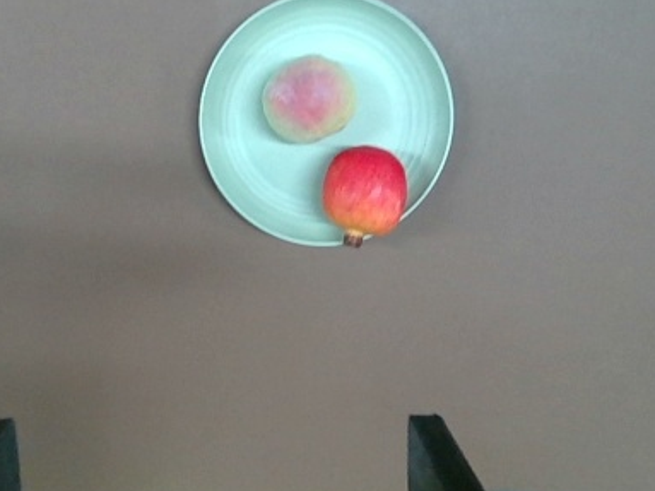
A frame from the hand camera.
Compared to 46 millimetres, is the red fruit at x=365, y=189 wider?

yes

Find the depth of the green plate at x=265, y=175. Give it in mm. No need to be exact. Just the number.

610

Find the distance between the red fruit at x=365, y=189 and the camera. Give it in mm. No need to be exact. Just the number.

543

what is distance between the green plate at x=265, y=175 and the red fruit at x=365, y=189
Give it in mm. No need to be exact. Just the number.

105

